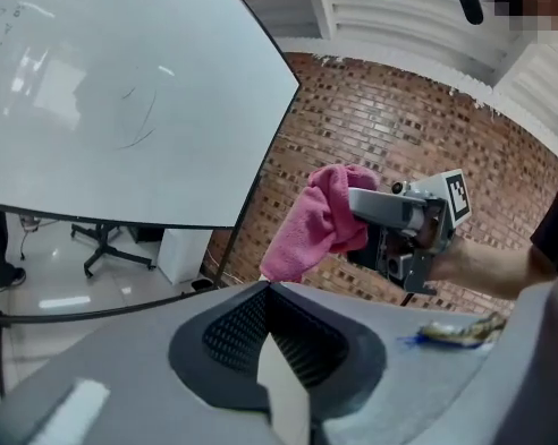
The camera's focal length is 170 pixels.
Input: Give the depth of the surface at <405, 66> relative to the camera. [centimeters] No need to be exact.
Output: roughly 81 cm
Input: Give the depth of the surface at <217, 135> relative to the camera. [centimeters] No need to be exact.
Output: roughly 57 cm
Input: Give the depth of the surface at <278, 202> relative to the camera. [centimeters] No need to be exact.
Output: roughly 130 cm
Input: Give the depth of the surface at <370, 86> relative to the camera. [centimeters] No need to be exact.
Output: roughly 95 cm
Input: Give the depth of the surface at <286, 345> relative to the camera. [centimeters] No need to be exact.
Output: roughly 10 cm
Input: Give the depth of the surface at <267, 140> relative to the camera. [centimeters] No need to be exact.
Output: roughly 78 cm
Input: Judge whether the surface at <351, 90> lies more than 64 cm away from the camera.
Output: yes
